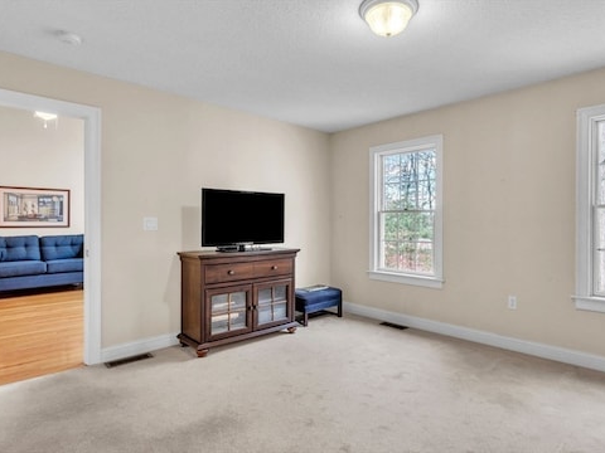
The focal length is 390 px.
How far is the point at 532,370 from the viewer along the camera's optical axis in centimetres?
290

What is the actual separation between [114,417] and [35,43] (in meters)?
2.52

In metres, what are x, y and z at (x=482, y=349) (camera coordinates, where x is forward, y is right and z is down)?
(3.42, 1.65, 1.12)

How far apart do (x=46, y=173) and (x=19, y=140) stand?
637 millimetres

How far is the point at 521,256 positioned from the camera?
3351 mm

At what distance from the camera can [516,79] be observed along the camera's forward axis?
3.12 m

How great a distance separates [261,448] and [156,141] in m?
2.80

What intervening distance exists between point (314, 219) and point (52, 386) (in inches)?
124

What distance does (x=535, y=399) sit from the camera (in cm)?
242

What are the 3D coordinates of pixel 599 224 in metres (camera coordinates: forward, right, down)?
(2.92, 2.39, -0.02)

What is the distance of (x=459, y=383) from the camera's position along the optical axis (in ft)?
8.88

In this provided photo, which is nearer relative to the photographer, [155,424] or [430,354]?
[155,424]

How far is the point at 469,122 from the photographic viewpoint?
12.1ft

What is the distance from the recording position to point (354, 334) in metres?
3.99

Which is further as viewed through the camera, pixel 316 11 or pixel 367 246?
pixel 367 246

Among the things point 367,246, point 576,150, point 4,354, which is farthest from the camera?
point 367,246

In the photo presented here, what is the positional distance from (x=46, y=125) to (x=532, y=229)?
791cm

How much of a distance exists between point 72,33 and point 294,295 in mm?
2859

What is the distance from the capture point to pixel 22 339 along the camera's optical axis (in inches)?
160

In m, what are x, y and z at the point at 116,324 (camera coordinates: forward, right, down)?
(3.50, -1.57, 0.83)

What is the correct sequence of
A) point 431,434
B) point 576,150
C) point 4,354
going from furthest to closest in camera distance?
point 4,354, point 576,150, point 431,434

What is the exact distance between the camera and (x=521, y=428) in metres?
2.10

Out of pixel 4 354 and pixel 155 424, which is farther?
pixel 4 354
